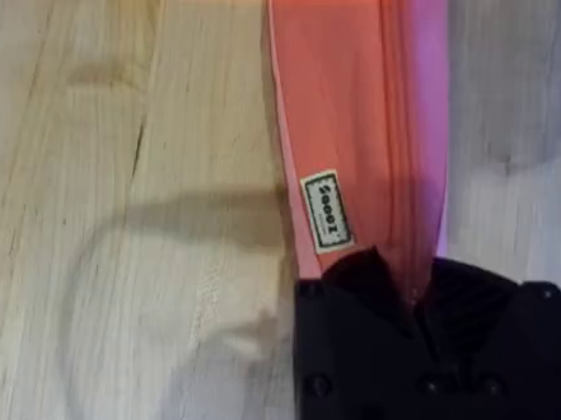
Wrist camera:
| max dimension of the small printed label | 0.03 meters |
| the fabric range from camera | 0.19 meters |
| the small printed label range from camera | 0.21 meters |
